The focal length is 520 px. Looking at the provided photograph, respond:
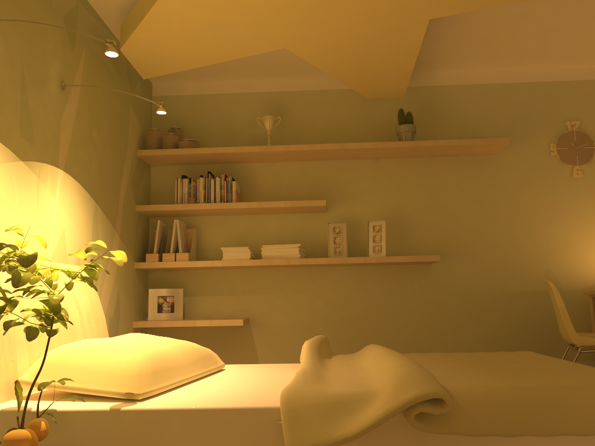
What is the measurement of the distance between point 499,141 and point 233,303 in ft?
7.23

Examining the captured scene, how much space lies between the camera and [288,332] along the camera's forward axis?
3727 mm

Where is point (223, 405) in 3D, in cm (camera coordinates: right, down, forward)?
(-23, 56, 157)

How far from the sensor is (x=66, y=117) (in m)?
2.63

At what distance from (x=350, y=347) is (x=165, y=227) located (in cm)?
163

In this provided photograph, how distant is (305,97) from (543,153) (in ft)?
6.01

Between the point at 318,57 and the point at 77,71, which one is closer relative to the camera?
the point at 77,71

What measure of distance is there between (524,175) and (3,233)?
3.38m

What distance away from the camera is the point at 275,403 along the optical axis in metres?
1.58

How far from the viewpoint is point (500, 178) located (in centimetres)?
382

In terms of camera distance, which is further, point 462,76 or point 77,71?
point 462,76

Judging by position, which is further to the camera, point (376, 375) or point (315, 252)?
point (315, 252)

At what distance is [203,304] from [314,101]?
175cm

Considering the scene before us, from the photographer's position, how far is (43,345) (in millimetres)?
2006

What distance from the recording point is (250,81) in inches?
158

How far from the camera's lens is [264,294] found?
3.77 metres

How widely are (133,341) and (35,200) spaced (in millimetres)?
840

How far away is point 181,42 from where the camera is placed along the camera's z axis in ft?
9.55

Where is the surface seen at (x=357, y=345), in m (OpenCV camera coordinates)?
(0.43, 0.88, 3.69)

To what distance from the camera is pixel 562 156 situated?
3806mm

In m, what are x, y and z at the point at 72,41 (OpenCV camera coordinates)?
(-1.19, -0.96, 2.72)

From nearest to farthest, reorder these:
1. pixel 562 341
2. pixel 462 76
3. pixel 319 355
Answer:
pixel 319 355
pixel 562 341
pixel 462 76

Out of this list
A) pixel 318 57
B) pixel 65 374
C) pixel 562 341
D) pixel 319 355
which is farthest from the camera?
pixel 562 341
